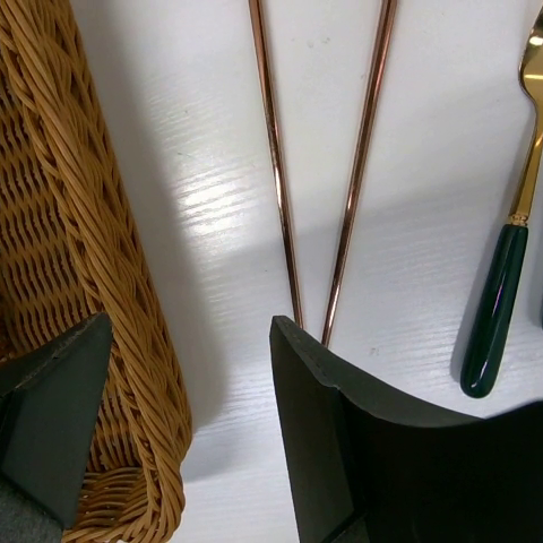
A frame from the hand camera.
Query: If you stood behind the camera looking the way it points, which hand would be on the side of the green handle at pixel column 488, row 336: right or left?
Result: right
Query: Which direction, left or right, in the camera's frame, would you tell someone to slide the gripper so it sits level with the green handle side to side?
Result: right
